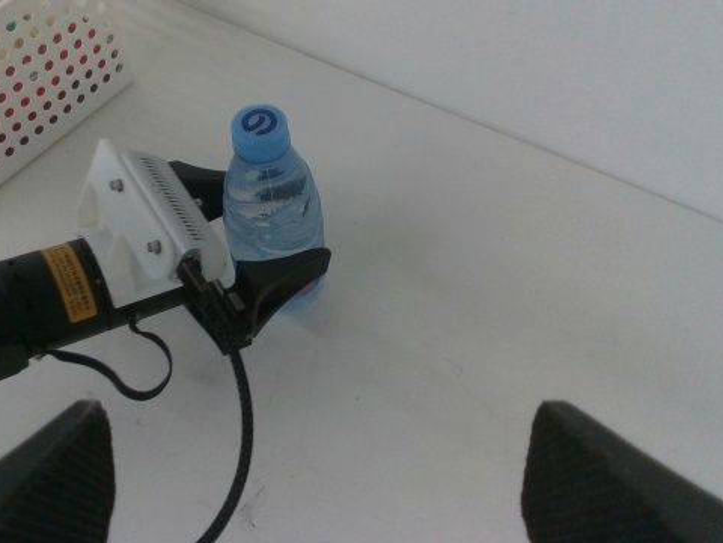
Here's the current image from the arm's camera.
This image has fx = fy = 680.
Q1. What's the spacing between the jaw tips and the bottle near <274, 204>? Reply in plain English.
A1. 28.8 cm.

